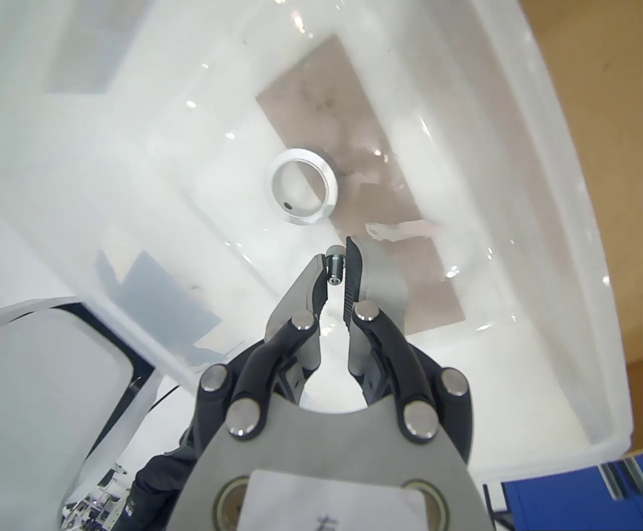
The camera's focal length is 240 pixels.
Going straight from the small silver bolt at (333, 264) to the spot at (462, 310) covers 13.2 cm.
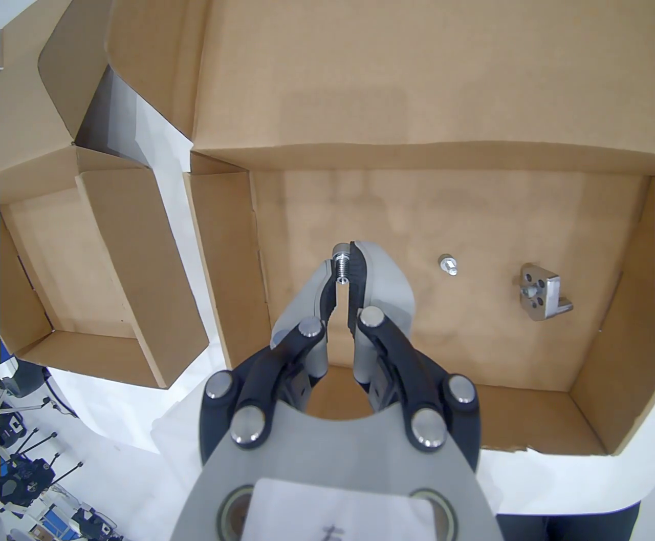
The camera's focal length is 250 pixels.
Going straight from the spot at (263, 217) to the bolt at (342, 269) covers 12.1 cm.
